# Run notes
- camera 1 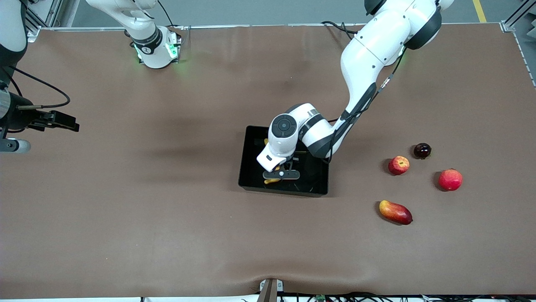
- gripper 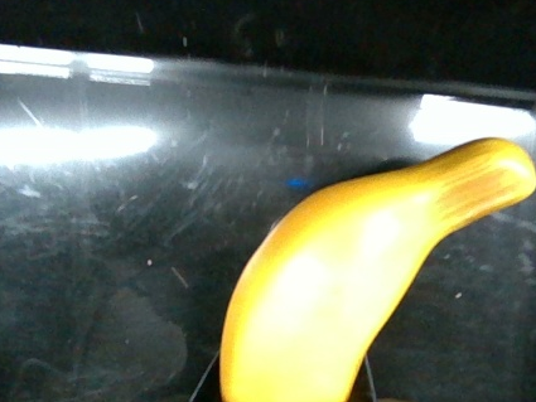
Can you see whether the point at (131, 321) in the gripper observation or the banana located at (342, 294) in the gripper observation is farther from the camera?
point at (131, 321) in the gripper observation

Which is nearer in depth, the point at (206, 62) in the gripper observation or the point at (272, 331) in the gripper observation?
point at (272, 331) in the gripper observation

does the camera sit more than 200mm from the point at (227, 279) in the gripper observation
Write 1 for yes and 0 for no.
0

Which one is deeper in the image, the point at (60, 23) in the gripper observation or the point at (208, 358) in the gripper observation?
point at (208, 358) in the gripper observation

